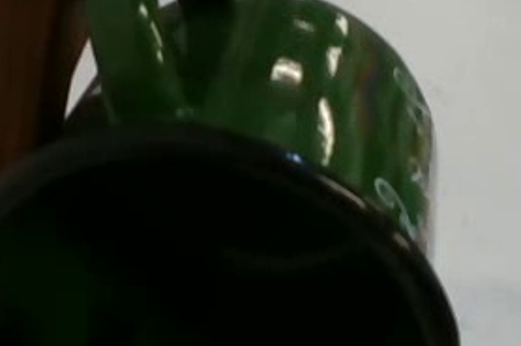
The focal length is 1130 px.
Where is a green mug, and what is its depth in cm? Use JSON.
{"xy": [203, 262], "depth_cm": 25.8}
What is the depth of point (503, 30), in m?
0.721
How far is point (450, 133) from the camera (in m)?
0.632
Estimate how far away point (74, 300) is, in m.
0.242
